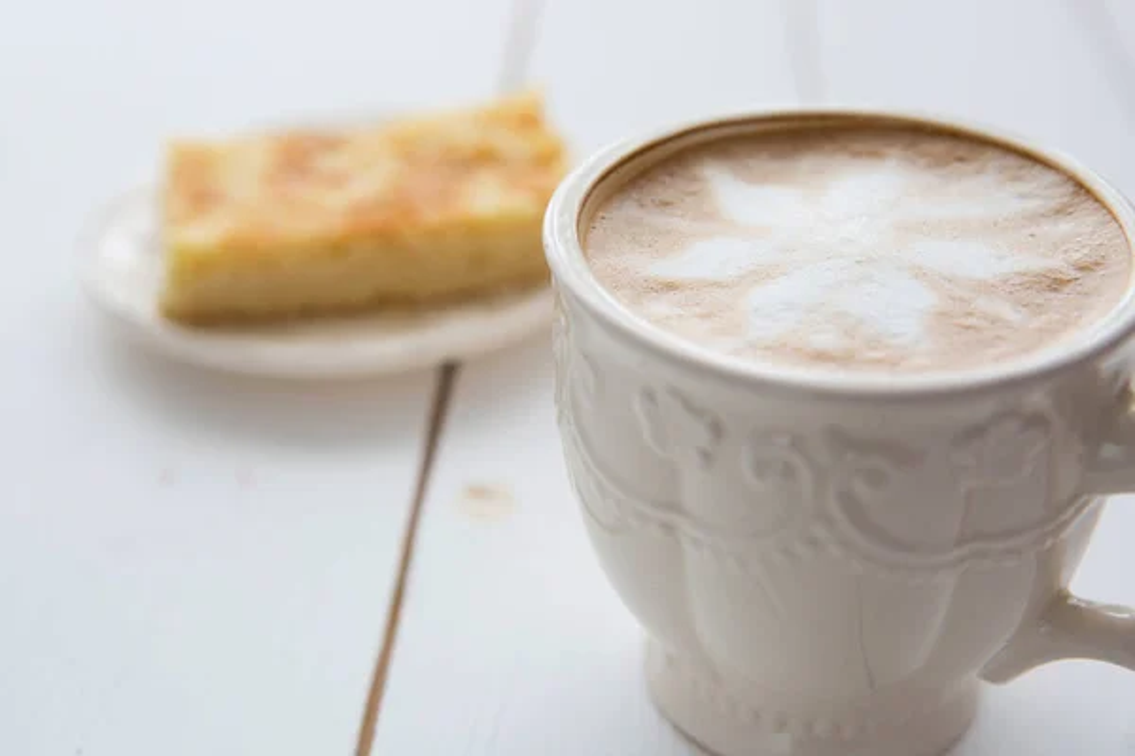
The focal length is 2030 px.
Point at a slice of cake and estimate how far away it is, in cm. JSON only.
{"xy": [358, 214], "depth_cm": 51.6}
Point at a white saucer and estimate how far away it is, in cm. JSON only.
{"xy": [288, 344], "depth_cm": 50.0}
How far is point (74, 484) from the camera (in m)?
0.466
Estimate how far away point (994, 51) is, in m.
0.643
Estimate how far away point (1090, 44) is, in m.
0.644
